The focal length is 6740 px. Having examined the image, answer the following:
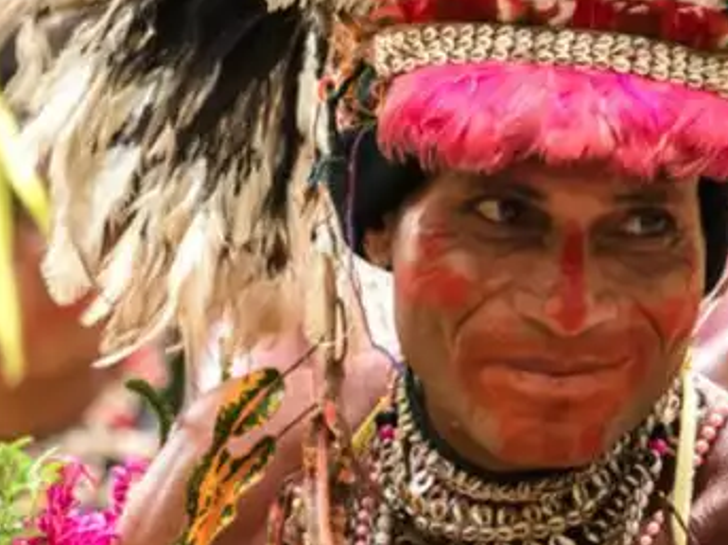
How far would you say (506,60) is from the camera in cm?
562

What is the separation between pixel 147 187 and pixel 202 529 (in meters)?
0.62

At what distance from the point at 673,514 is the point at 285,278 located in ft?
2.09

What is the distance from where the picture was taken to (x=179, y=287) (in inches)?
254

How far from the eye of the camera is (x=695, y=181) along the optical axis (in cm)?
574

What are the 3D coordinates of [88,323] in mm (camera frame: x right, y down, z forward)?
(-280, 52, 6853)

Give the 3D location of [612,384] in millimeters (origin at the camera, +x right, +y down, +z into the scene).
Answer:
(209, 95, 5669)

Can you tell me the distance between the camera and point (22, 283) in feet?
40.3

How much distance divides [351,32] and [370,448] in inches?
18.6

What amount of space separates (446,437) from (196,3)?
0.64 meters

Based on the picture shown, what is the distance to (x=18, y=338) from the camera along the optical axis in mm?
11776

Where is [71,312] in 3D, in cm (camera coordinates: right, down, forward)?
(-53, 7, 1231)

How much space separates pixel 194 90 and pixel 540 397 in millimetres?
845

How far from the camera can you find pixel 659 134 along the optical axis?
5.53 meters

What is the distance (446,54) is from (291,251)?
695 mm

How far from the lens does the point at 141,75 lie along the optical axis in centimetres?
649

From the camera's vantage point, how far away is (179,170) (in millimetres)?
6459

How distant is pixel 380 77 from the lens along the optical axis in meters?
5.82
